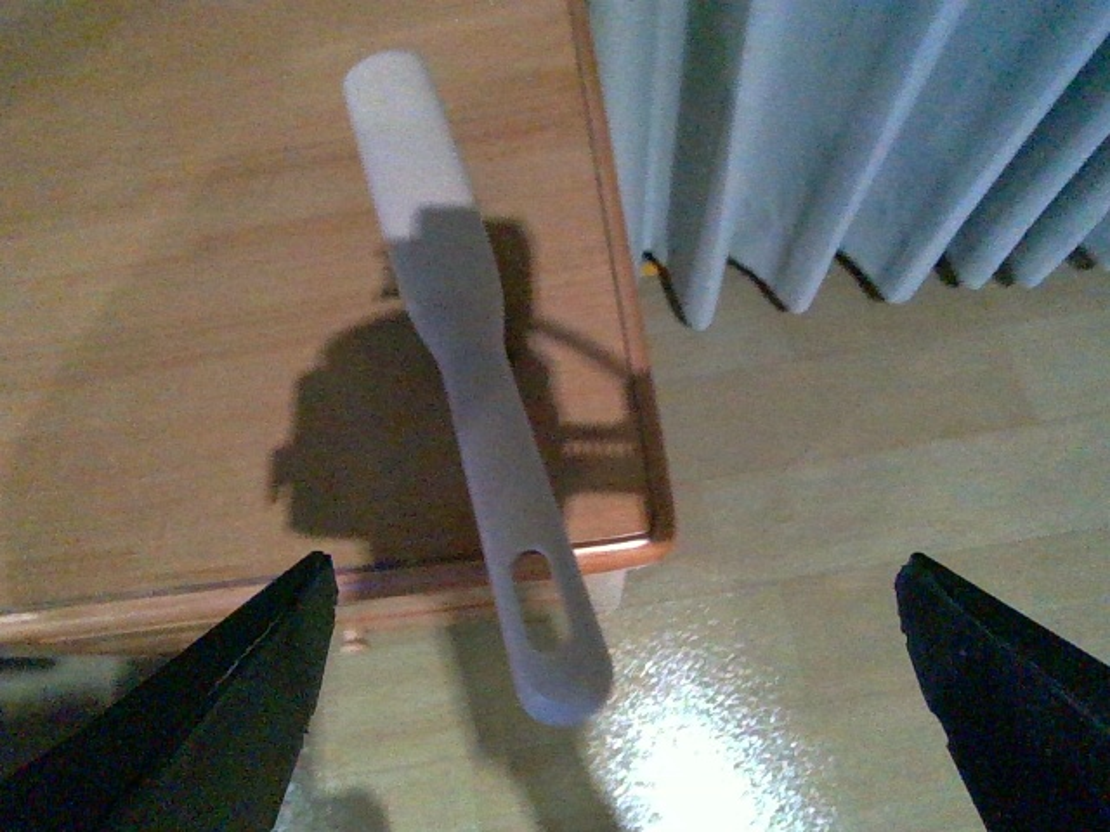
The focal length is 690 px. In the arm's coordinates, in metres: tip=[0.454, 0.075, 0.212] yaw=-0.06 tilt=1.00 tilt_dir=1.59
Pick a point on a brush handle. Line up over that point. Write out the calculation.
Brush handle: pixel (521, 520)
Going straight down, the gripper lands at: (621, 658)
Gap right in the picture ≈ -0.027 m
Gap up in the picture ≈ 0.038 m
Picture right, in the arm's axes = (cos(yaw), sin(yaw)) = (cos(-0.06), sin(-0.06)) = (0.998, -0.060)
Picture up, in the arm's axes = (-sin(yaw), cos(yaw)) = (0.060, 0.998)
Move = gap right × picture right + gap up × picture up = -0.027 × (0.998, -0.060) + 0.038 × (0.060, 0.998) = (-0.025, 0.040) m
Goal = tip + move = (0.454, 0.075) + (-0.025, 0.040) = (0.429, 0.115) m
Length of the move = √((-0.025)² + 0.040²) = 0.047 m
Lined up before moving (within 0.02 m)? 0.047 ≥ 0.02, so no
